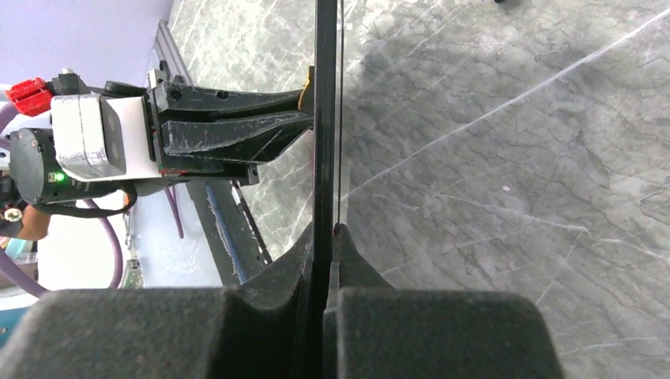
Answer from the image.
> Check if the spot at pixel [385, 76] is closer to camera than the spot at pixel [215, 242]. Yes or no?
yes
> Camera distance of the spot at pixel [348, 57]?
313 mm
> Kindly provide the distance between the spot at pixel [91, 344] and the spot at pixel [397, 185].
251 mm
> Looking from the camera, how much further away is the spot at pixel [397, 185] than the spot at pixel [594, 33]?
94 mm
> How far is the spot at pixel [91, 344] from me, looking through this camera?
30 mm
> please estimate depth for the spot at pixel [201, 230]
551 mm
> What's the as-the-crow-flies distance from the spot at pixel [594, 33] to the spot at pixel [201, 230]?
538 mm
